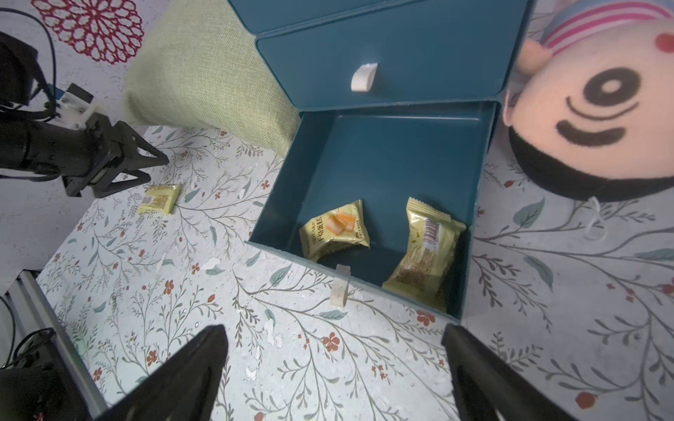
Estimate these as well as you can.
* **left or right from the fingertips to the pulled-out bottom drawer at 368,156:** Right.
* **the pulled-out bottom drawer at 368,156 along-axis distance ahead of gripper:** 0.217 meters.
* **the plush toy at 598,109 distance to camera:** 0.142 meters.
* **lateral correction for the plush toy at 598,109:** Right by 0.158 meters.
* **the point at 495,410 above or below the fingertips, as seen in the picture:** Below.
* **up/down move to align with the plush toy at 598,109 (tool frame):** Up by 0.073 meters.
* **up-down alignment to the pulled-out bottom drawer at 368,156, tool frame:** Up by 0.011 meters.
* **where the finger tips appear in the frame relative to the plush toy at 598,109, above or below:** Below.
